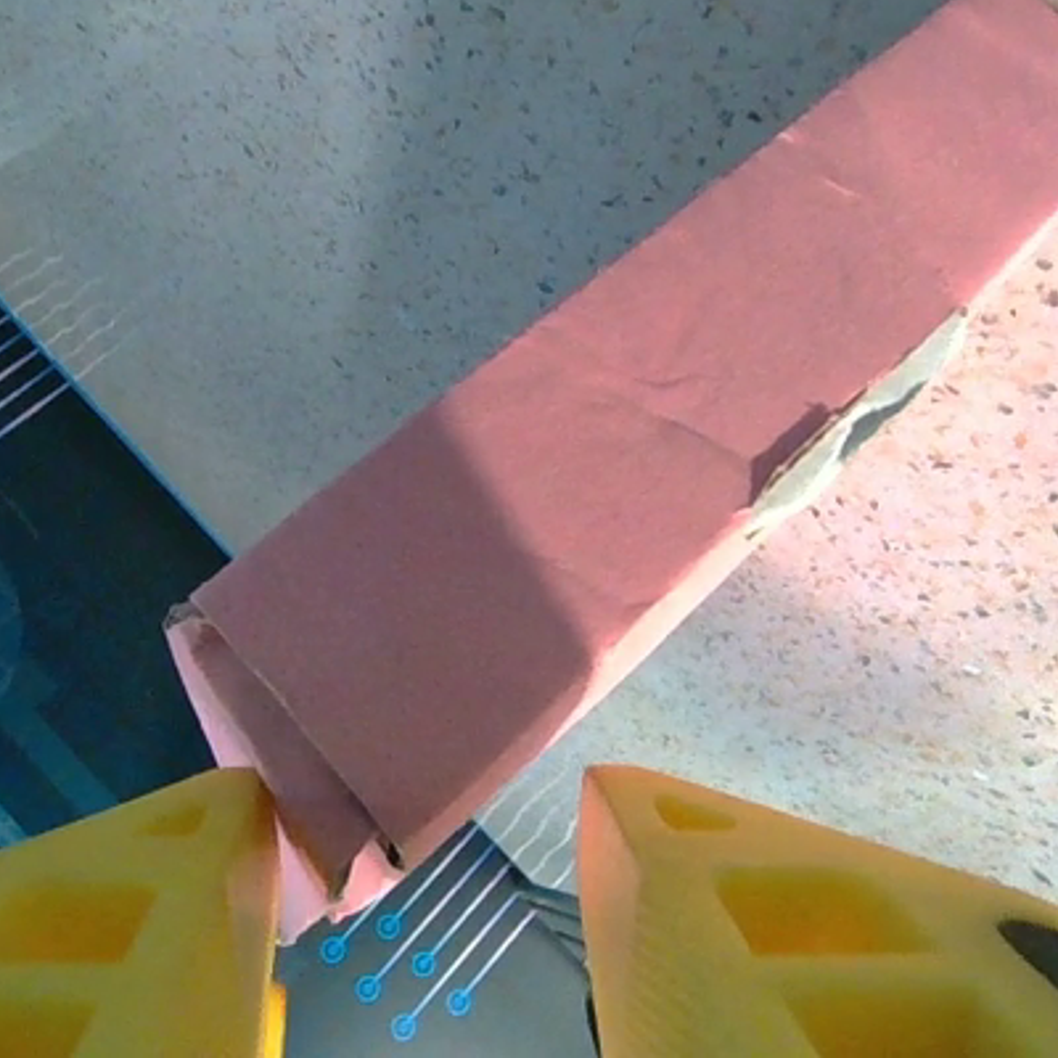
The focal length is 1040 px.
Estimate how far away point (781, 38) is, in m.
0.160
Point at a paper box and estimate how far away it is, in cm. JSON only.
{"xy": [440, 614], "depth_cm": 9.1}
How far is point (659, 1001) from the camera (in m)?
0.065
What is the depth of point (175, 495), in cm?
77.8
